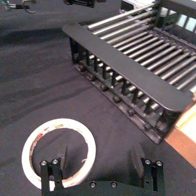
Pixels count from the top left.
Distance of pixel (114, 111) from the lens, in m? ~0.255 metres
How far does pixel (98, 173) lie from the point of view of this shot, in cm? ~19.4 centimetres
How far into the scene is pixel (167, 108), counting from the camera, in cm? ~14.8 centimetres
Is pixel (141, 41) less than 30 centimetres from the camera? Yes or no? no
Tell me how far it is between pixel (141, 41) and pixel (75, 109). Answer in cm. ~23.5 centimetres
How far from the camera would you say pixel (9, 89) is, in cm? ~28.9 centimetres
